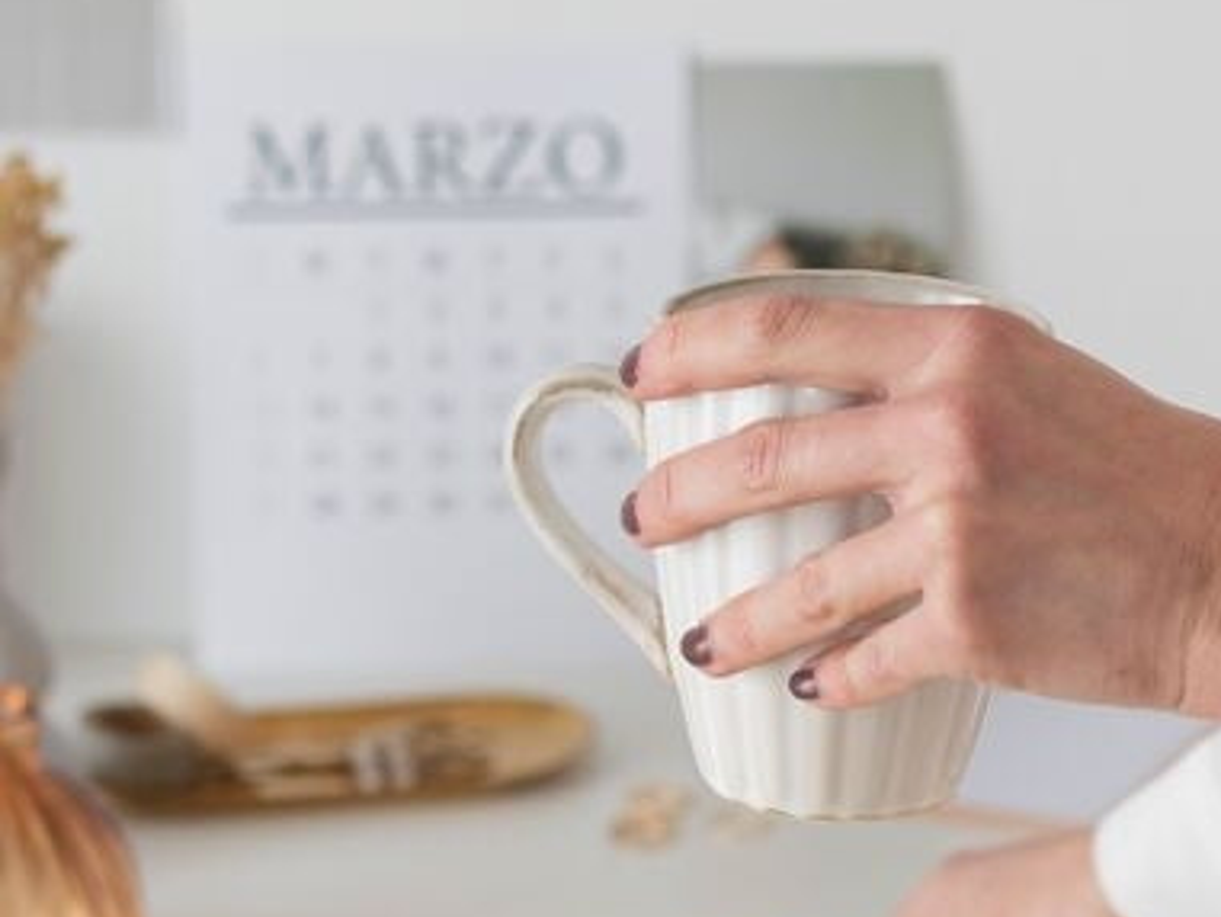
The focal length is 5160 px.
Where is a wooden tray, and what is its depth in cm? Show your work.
Location: (334, 755)
Endpoints: (91, 767), (591, 735)
Apparent span = √((591 − 91)² + (767 − 735)²) = 501 px
True span ≈ 16.3 cm
Depth = focal length × true span / apparent span = 5160 × 16.3 / 501 = 167.9 cm
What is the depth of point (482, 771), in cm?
167.5
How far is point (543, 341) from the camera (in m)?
1.845
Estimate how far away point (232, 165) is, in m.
1.822
